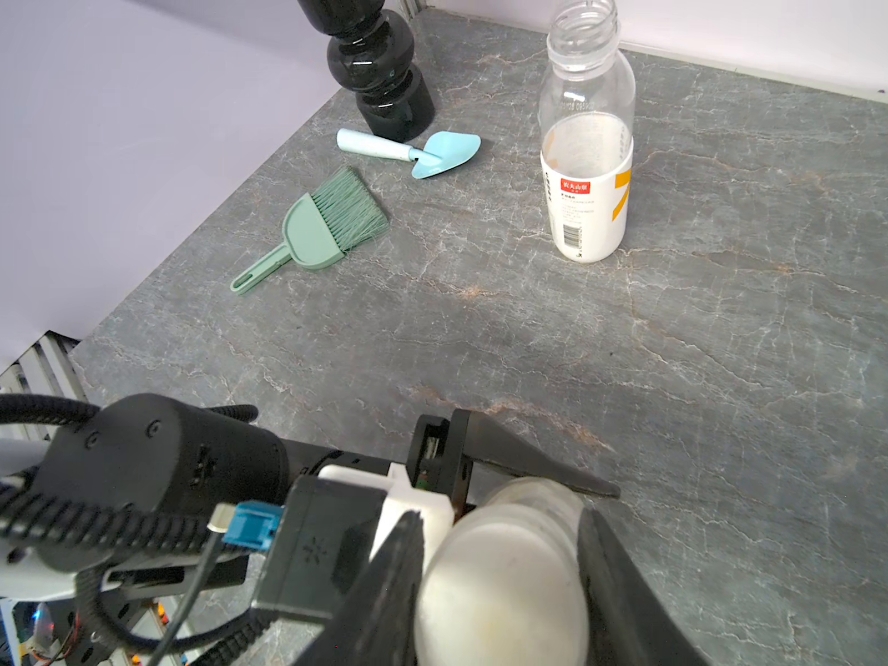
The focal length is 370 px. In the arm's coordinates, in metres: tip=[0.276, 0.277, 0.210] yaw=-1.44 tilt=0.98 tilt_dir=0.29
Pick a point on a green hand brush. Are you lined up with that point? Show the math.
Green hand brush: at (336, 216)
Going straight down, the gripper lands at: (498, 536)
Error right in the image: about -0.243 m
Error up in the image: about 0.315 m
Image right, in the arm's axes = (cos(yaw), sin(yaw)) = (cos(-1.44), sin(-1.44)) = (0.130, -0.991)
Image up, in the arm's axes = (-sin(yaw), cos(yaw)) = (0.991, 0.130)
Move = error right * image right + error up * image up = -0.243 * (0.130, -0.991) + 0.315 * (0.991, 0.130) = (0.281, 0.282) m
Goal = tip + move = (0.276, 0.277) + (0.281, 0.282) = (0.557, 0.559) m
Length of the move = sqrt(0.281^2 + 0.282^2) = 0.398 m
Lined up (within 0.02 m)? 0.398 >= 0.02, so no
